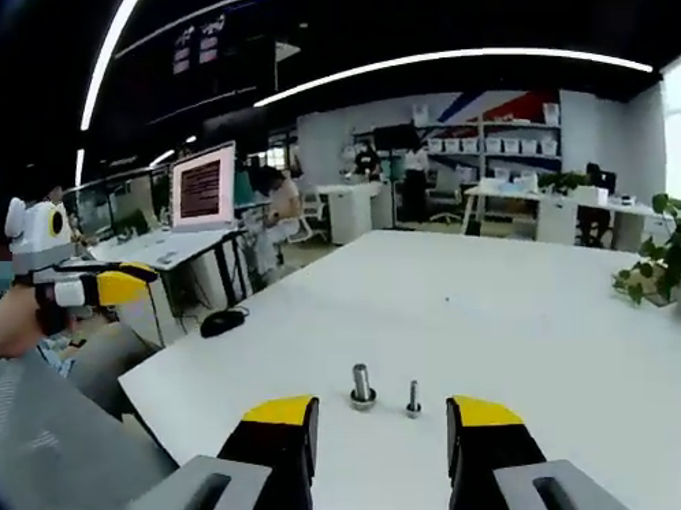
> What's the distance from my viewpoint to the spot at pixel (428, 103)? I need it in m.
roughly 5.354 meters
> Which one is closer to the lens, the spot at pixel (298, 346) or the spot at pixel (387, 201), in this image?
the spot at pixel (298, 346)
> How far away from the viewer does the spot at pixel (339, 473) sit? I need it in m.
roughly 0.257 meters
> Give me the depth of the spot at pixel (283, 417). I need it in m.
roughly 0.084 meters
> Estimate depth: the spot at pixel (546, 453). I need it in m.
roughly 0.213 meters
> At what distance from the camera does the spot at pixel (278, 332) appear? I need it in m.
roughly 0.581 meters
